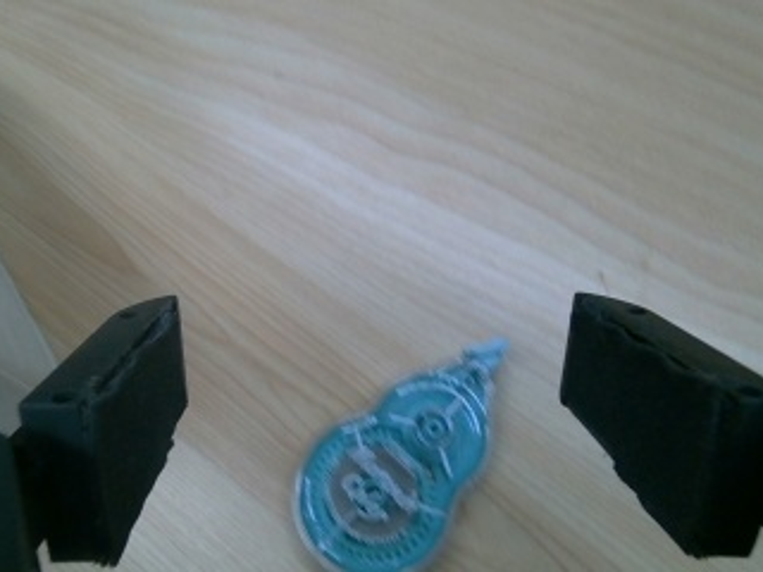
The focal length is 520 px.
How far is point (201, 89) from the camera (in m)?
0.244
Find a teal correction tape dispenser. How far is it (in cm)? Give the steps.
Position in the image: (389, 468)
Edge pixels: (352, 420), (467, 483)
Size in pixels = √((467 - 352)² + (483 - 420)²) = 131 px
Actual size ≈ 4.1 cm
Distance from the camera = focal length · actual size / size in pixels = 520 · 4.1 / 131 = 16.3 cm
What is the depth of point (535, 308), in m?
0.195
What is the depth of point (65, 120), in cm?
24.3
